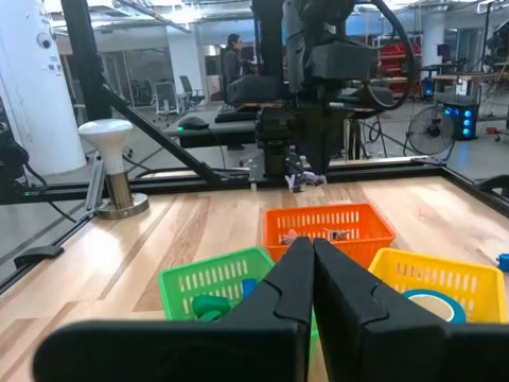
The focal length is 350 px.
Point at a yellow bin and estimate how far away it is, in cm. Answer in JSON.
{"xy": [471, 281], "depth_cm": 32.8}
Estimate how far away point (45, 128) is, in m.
3.240
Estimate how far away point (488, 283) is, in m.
0.316
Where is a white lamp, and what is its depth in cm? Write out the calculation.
Position in the image: (103, 133)
Edges: (103, 120), (123, 217)
Span in the image = sqrt((123 - 103)^2 + (217 - 120)^2) = 99 px
Physical span ≈ 18.0 cm
Depth = focal length * physical span / span in the image = 350 * 18.0 / 99 = 63.6 cm
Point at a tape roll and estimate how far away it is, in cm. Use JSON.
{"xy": [433, 300], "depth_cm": 33.0}
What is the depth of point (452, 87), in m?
3.924
